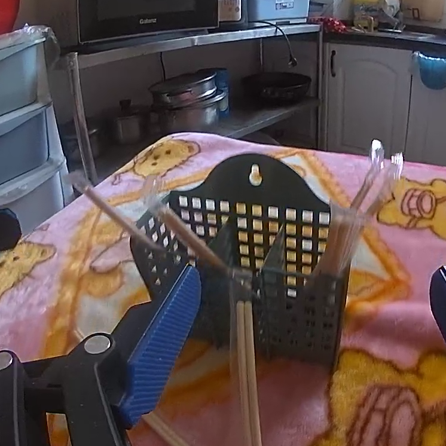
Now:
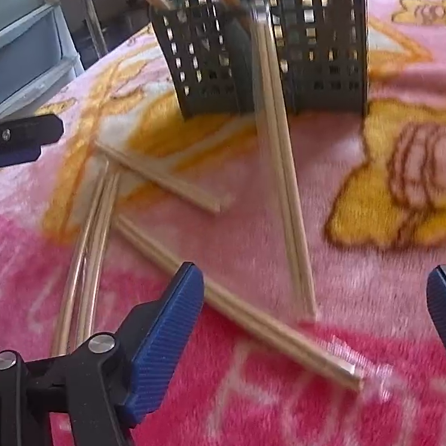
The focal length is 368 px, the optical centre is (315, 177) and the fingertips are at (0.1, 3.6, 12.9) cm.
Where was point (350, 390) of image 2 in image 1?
out of view
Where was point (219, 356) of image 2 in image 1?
out of view
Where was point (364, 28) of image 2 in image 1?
[344, 291]
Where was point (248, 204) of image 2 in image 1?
out of view
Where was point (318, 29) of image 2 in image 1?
[298, 287]
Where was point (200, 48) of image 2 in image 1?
[178, 273]
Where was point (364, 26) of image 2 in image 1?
[344, 289]
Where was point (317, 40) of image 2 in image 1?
[296, 294]
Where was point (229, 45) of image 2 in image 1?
[208, 288]
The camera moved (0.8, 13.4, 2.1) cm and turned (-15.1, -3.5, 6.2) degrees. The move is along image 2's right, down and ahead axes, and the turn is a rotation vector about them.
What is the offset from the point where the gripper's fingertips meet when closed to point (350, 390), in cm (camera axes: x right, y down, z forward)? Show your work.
Same point in image 1: out of view, so can't triangulate
Estimated depth: about 13.9 cm
Right of the camera: about 1.5 cm
Down from the camera: about 9.2 cm
Offset = (right, down, depth) - fingertips = (1.5, 9.2, 13.9) - (0.1, 3.6, 12.9) = (1.4, 5.6, 1.0) cm
If I closed now, would that point be between the fingertips? no
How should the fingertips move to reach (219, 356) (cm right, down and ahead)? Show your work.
Same point in image 1: out of view, so can't triangulate
Estimated depth: about 15.7 cm
Right of the camera: about -4.6 cm
Down from the camera: about 8.6 cm
Offset = (right, down, depth) - fingertips = (-4.6, 8.6, 15.7) - (0.1, 3.6, 12.9) = (-4.7, 5.0, 2.8) cm
If I closed now, would that point be between the fingertips? no
